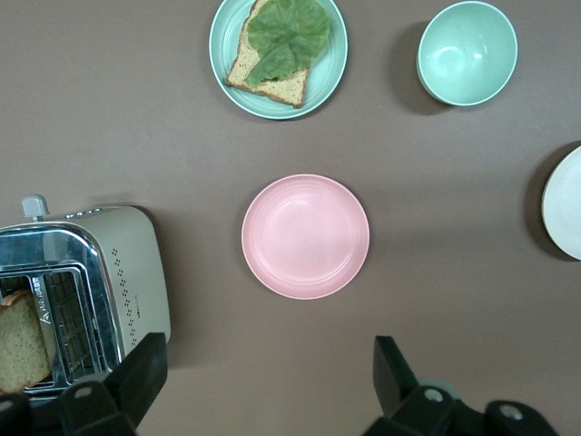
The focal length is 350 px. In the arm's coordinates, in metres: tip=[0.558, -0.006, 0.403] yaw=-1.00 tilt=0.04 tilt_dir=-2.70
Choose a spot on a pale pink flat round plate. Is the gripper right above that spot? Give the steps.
Pale pink flat round plate: pixel (305, 236)
Spot straight below the gripper: (288, 229)
Offset right in the picture ≈ 0.027 m
Offset up in the picture ≈ -0.011 m
Picture right, in the arm's axes = (cos(yaw), sin(yaw)) = (cos(-1.00), sin(-1.00)) = (0.540, -0.841)
Picture up, in the arm's axes = (-sin(yaw), cos(yaw)) = (0.841, 0.540)
Move = offset right * picture right + offset up * picture up = 0.027 * (0.540, -0.841) + (-0.011) * (0.841, 0.540) = (0.005, -0.029) m
Target = tip + move = (0.558, -0.006) + (0.005, -0.029) = (0.563, -0.035) m
Distance to move = sqrt(0.005^2 + (-0.029)^2) = 0.029 m
Lined up (within 0.02 m)? 0.029 >= 0.02, so no
